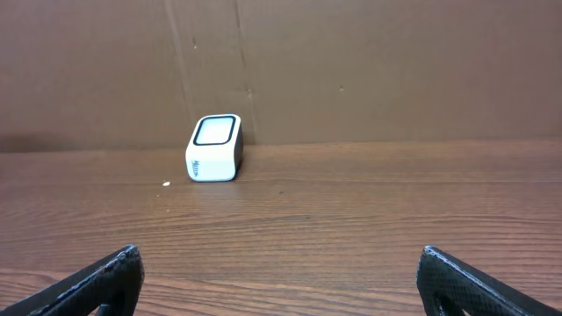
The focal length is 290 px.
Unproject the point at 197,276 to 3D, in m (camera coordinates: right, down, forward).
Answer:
(-0.093, 0.138, 0.326)

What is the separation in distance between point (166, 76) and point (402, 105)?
0.507 metres

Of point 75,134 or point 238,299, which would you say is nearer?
point 238,299

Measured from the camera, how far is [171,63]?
24.12 inches

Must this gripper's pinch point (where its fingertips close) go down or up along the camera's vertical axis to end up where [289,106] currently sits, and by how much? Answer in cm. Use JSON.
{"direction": "up", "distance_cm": 14.2}

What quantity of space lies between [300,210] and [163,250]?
19.5 centimetres

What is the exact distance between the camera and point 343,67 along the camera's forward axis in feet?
1.845

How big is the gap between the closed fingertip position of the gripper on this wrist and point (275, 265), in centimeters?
25.3

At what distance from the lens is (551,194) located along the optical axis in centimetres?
39.9

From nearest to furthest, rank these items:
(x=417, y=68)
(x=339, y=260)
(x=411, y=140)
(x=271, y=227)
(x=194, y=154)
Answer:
(x=339, y=260) < (x=271, y=227) < (x=194, y=154) < (x=417, y=68) < (x=411, y=140)

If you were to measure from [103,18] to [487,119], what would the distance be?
0.816 m

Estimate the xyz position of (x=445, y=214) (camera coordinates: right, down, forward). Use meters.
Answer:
(0.226, 0.078, 0.382)

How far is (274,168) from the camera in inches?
21.52

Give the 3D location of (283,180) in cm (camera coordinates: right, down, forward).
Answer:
(0.8, 4.2, 50.3)

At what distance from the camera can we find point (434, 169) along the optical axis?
1.605 ft

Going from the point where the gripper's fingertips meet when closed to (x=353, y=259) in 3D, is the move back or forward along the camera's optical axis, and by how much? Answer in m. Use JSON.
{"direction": "forward", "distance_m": 0.233}

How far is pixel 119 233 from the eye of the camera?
16.11 inches

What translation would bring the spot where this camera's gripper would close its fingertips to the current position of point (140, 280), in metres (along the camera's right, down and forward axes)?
(-0.047, 0.007, 0.001)

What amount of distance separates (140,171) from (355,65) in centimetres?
48.8

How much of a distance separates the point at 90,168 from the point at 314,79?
1.727ft

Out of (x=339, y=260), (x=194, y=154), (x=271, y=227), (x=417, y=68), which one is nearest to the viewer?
(x=339, y=260)

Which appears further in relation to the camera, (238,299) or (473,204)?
(473,204)

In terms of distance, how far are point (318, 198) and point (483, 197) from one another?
238 mm

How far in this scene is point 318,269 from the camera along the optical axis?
0.320m

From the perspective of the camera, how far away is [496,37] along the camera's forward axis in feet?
1.645

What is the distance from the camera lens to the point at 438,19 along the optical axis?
504mm

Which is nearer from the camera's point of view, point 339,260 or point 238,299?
point 238,299
